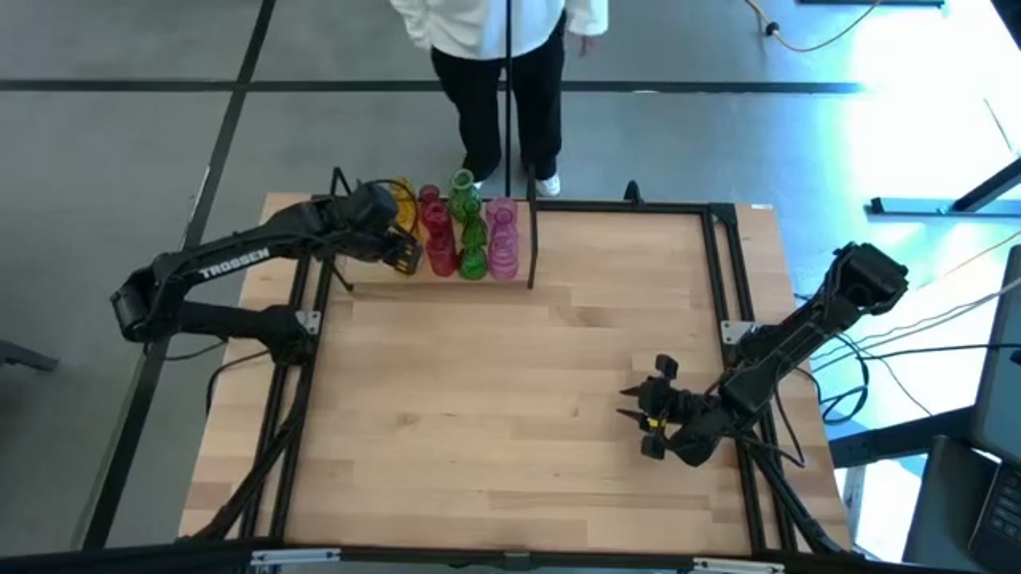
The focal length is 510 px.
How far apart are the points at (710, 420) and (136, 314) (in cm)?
83.3
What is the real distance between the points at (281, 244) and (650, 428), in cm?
67.5
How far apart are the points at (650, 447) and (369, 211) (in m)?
0.604
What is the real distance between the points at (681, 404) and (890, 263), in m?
0.366
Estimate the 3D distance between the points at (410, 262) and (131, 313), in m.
0.399
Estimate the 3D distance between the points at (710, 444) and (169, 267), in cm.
80.2
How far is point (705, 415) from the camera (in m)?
0.800
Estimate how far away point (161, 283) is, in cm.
66.5
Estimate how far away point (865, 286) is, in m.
0.709
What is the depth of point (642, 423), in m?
0.897
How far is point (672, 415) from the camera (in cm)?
85.6
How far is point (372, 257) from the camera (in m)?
0.899
